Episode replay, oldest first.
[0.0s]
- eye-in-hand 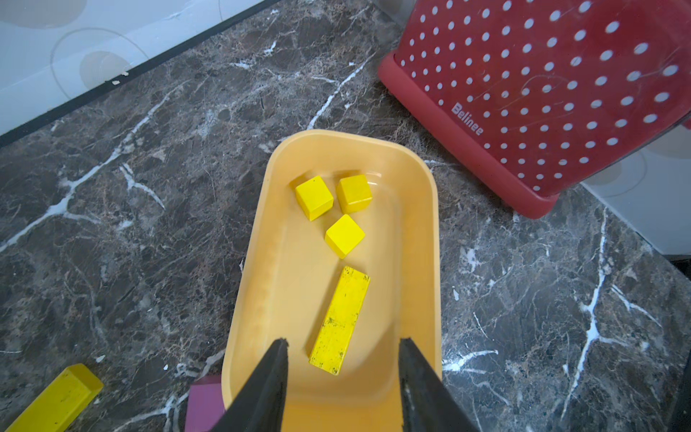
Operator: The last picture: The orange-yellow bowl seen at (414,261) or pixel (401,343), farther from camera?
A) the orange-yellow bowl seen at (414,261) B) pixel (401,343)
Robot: A) the orange-yellow bowl seen at (414,261)
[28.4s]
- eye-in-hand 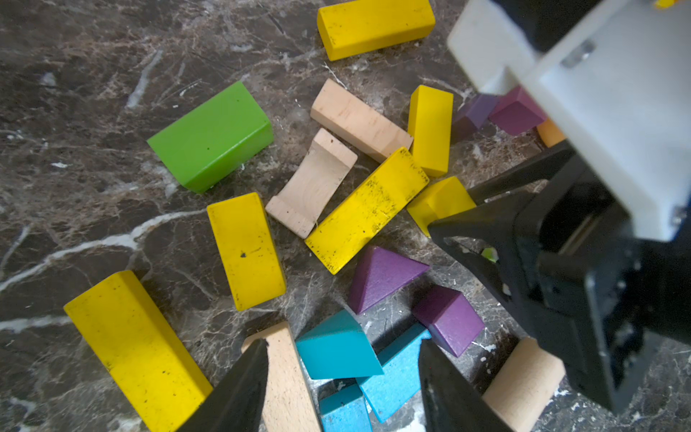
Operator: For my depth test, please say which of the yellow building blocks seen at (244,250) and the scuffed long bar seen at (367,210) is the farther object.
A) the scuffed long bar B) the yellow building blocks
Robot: A) the scuffed long bar
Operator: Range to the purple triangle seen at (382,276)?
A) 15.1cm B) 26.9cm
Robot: A) 15.1cm
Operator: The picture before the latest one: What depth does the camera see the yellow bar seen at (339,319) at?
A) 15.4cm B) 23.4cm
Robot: B) 23.4cm
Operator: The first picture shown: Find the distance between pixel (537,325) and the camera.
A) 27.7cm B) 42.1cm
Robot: A) 27.7cm
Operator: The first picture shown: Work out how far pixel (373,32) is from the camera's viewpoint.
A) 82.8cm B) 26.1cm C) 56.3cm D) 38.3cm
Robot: D) 38.3cm
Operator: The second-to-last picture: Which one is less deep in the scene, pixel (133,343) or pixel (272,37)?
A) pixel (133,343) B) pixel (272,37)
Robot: A) pixel (133,343)
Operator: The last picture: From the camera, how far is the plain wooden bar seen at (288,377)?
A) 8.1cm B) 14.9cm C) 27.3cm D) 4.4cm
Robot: B) 14.9cm
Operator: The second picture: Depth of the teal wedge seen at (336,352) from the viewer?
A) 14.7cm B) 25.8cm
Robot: A) 14.7cm
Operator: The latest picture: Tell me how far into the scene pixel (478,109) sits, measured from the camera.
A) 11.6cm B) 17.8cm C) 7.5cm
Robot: B) 17.8cm
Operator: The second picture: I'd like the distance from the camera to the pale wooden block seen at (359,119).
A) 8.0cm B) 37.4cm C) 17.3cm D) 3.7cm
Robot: C) 17.3cm
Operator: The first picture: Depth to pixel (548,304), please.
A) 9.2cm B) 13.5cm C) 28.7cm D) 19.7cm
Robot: C) 28.7cm
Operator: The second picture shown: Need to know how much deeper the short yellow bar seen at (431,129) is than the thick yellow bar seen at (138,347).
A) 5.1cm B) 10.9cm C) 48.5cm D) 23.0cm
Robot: A) 5.1cm
